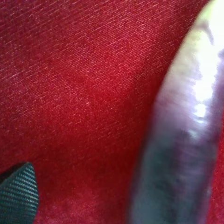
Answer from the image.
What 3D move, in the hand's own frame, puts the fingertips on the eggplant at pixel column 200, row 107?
right 2.7 cm, up 1.4 cm, forward 4.4 cm
